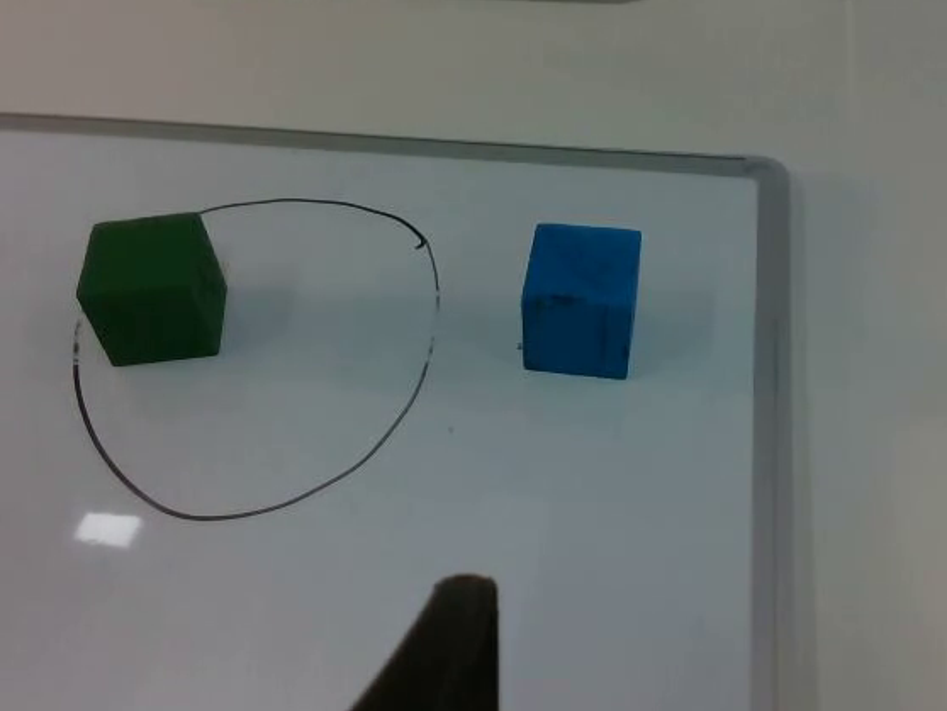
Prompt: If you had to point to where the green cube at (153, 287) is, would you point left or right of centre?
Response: left

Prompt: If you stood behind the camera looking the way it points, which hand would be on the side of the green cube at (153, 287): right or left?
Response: left

